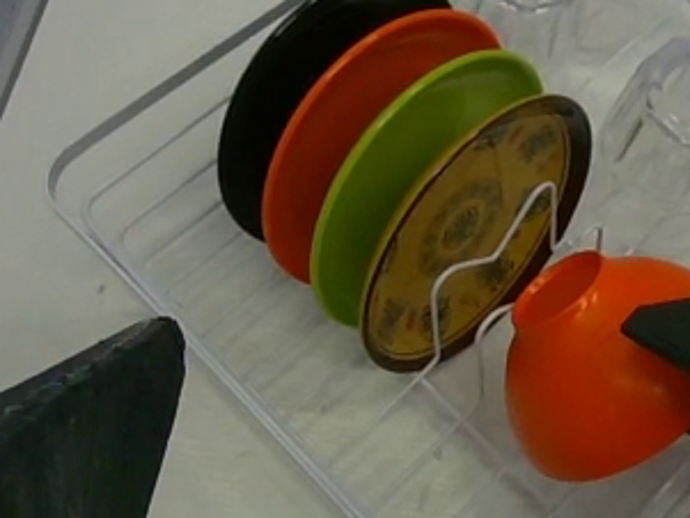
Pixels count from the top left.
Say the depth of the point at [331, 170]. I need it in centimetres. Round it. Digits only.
40
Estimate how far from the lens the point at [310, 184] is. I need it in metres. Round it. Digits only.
0.39
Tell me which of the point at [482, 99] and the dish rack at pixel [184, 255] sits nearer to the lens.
point at [482, 99]
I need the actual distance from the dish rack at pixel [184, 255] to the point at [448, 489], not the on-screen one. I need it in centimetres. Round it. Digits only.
18
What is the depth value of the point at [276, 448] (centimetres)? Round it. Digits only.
45
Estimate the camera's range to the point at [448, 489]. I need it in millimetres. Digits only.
440
